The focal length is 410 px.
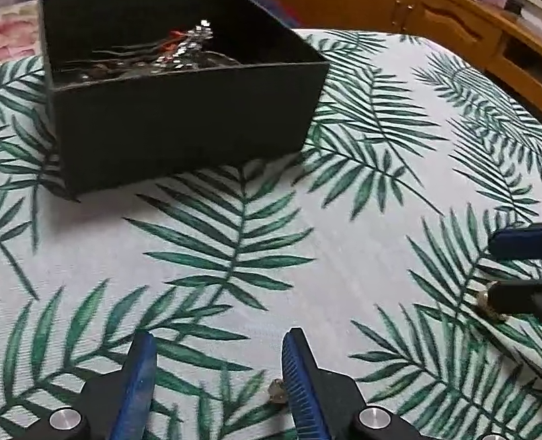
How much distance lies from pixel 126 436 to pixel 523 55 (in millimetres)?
1474

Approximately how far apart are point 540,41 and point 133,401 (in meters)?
1.447

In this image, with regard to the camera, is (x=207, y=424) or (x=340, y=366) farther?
(x=340, y=366)

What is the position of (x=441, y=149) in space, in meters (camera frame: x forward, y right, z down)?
(0.266, 0.118, -0.049)

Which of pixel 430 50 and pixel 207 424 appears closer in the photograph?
pixel 207 424

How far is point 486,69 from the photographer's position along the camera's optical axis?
3.796ft

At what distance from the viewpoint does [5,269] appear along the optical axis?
0.138 m

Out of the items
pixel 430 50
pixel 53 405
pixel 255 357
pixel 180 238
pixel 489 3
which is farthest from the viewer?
pixel 489 3

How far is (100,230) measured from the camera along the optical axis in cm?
16.2

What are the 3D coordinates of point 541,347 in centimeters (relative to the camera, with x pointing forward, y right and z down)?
(17.0, 14.0, 6.2)

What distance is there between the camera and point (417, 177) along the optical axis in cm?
23.6

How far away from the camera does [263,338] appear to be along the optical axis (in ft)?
0.480

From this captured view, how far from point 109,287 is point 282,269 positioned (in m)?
0.070

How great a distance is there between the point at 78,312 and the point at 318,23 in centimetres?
183.1

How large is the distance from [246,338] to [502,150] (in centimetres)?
27.0

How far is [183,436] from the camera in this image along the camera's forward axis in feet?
0.379

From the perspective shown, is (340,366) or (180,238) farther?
(180,238)

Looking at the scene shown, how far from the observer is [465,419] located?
0.455 ft

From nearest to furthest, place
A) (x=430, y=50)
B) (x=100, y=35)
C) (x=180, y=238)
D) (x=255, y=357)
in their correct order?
1. (x=255, y=357)
2. (x=180, y=238)
3. (x=100, y=35)
4. (x=430, y=50)

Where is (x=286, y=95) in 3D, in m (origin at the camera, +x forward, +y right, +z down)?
(0.187, 0.008, -0.058)

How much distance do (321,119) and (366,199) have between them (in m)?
0.070

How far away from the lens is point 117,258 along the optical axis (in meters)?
0.155

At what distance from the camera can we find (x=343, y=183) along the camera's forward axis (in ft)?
0.708
